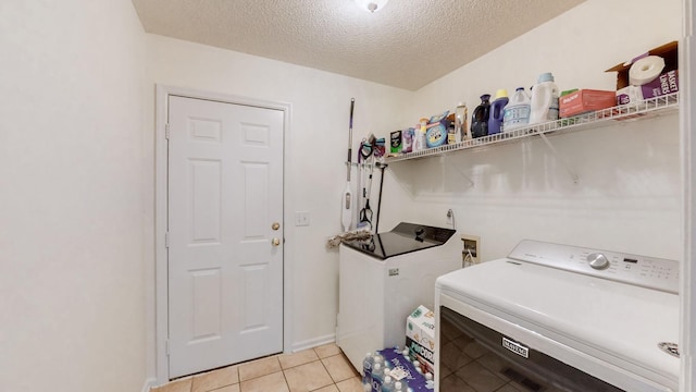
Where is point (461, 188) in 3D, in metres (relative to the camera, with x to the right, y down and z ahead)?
(0.88, -0.05, 2.15)

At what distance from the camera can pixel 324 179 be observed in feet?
7.64

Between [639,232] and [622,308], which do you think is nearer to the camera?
[622,308]

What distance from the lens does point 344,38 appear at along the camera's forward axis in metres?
1.84

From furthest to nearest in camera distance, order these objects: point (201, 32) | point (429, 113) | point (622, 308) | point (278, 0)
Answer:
point (429, 113) → point (201, 32) → point (278, 0) → point (622, 308)

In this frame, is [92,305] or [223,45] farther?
[223,45]

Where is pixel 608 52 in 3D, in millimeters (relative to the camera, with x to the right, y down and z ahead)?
(1283, -704, 1363)

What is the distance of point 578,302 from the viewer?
889mm

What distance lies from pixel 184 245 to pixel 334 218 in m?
1.12

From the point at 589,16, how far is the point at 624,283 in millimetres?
1327

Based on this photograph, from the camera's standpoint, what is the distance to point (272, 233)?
2.16 m

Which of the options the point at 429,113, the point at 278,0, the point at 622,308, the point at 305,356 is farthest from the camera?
the point at 429,113

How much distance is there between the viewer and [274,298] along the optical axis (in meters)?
2.16

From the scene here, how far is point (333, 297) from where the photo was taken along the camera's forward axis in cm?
236

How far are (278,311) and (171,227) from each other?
3.28 ft

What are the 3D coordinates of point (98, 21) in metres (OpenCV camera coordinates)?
(-1.01, -0.71, 1.12)

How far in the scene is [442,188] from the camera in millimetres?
2338

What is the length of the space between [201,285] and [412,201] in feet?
6.26

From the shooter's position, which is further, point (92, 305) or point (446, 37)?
point (446, 37)

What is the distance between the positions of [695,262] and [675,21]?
1601 mm

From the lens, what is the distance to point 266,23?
1.69 meters

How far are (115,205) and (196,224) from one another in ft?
2.15

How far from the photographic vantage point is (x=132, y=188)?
1.54m
